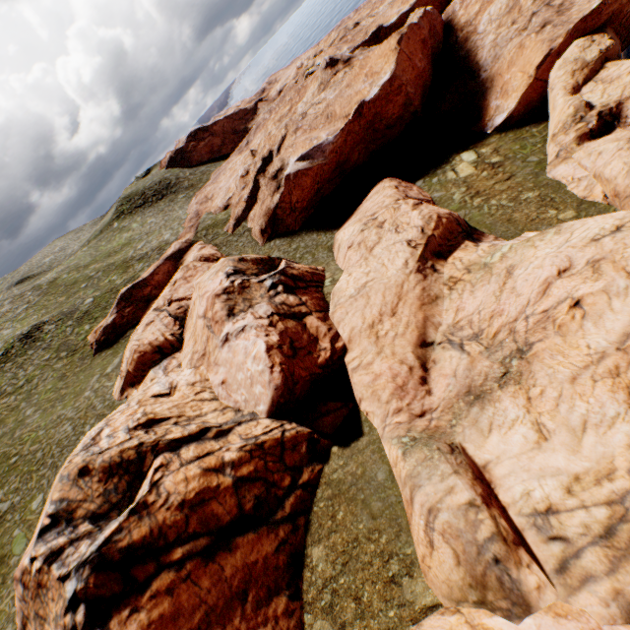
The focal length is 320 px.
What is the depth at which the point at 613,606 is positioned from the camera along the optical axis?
348 inches

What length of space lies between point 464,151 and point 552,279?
24646 millimetres

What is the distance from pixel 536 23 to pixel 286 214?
31.6 m

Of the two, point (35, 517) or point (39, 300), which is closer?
point (35, 517)

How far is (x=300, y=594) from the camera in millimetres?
13492

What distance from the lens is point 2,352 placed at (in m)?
39.2

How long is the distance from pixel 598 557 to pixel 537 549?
5.34 feet

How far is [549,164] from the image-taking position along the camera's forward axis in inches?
992

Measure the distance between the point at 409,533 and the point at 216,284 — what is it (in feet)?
65.5

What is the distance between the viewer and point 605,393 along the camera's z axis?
1158 cm

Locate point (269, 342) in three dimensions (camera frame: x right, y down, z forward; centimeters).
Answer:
(-274, 162, 1888)

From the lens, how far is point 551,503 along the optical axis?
11.1m

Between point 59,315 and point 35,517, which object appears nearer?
point 35,517

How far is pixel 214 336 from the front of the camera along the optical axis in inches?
915

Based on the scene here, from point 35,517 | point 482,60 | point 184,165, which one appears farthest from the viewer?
point 184,165

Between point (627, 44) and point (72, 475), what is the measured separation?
180 ft

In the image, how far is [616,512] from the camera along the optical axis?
32.6 ft

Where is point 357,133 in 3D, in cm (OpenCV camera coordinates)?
(480, -2036, 3531)

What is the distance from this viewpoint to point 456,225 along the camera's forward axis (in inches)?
876

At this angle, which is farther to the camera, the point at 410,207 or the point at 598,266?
the point at 410,207

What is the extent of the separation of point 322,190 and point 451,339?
25533mm

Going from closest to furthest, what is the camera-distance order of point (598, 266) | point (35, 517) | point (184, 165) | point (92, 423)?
point (598, 266) < point (35, 517) < point (92, 423) < point (184, 165)

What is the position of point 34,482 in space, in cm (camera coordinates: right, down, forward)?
(-2087, 1250, 2347)
